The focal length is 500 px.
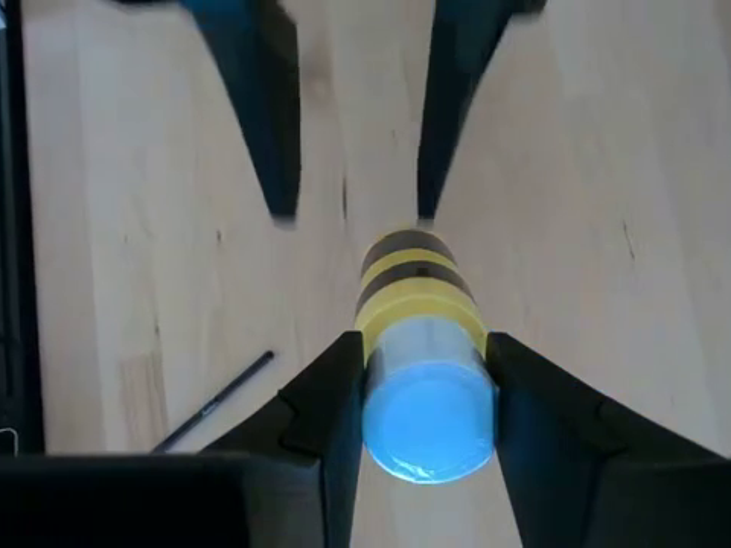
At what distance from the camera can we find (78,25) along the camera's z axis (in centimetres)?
37.1

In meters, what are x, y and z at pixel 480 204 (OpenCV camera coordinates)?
(0.071, -0.042, 0.301)

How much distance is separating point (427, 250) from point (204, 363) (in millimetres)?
235

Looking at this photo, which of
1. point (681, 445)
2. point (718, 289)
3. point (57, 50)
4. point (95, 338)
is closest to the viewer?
point (681, 445)

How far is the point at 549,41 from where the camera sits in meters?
0.302

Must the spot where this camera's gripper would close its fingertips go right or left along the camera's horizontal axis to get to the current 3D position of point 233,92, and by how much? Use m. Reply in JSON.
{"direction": "left", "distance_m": 0.049}

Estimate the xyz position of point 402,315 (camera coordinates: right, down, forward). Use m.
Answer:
(0.008, 0.009, 0.107)

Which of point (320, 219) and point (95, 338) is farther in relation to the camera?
point (95, 338)

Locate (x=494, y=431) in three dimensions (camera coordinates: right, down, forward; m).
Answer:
(0.024, 0.029, 0.090)

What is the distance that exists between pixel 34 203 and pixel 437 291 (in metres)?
0.365

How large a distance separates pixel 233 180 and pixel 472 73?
24.2 cm

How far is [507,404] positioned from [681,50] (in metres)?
0.301

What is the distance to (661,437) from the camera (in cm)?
6.2

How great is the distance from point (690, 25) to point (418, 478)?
0.328 meters

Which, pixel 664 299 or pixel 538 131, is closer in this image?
pixel 664 299

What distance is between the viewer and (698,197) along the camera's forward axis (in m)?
0.277

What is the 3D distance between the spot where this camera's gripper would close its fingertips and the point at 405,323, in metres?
0.011

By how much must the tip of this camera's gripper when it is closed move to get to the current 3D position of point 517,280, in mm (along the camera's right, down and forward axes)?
(76, -14, 184)

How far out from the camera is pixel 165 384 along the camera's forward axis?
330 mm

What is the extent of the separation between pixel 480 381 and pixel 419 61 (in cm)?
27.8

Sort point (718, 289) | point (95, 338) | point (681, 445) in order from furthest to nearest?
point (95, 338), point (718, 289), point (681, 445)

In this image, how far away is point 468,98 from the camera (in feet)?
0.408

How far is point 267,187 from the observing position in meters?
0.138

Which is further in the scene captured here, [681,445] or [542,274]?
[542,274]

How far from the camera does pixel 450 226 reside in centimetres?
30.3

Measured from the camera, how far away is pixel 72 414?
1.122ft

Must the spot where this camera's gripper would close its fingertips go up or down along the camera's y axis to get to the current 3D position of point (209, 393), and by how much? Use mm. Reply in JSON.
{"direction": "down", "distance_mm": 59}
